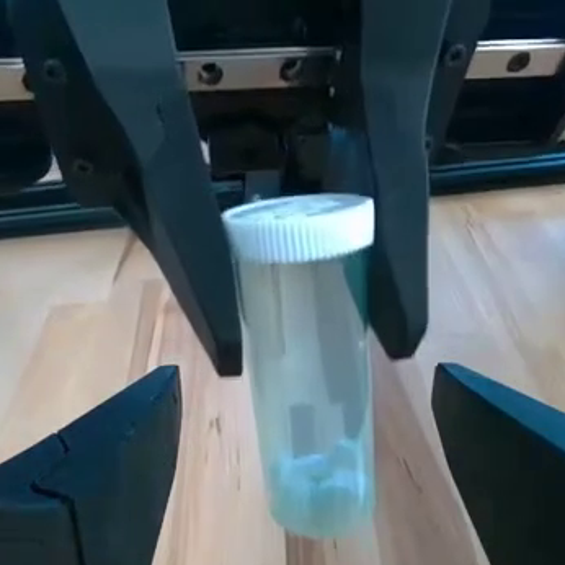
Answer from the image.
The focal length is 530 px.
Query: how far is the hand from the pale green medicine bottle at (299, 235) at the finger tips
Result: 1.4 inches
